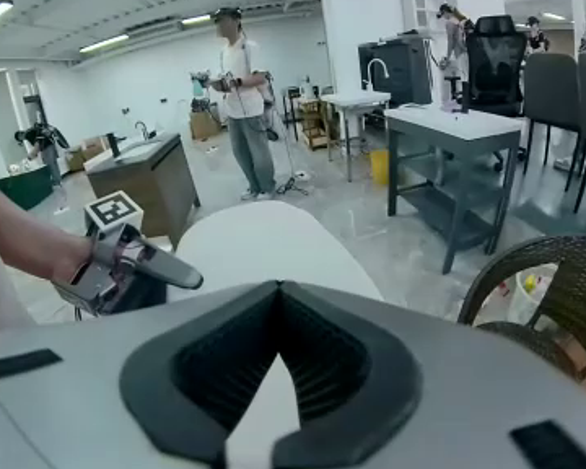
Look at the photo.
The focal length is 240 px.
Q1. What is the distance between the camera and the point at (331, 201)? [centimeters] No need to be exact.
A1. It's 210 centimeters away.

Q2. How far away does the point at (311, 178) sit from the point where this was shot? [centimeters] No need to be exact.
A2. Roughly 252 centimeters.

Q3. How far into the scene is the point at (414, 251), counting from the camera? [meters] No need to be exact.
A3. That's 1.46 meters.

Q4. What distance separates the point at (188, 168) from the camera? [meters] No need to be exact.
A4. 2.08 meters.

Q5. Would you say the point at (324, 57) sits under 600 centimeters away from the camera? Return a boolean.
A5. True

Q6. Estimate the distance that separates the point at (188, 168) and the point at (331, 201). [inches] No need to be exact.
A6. Close to 52 inches.

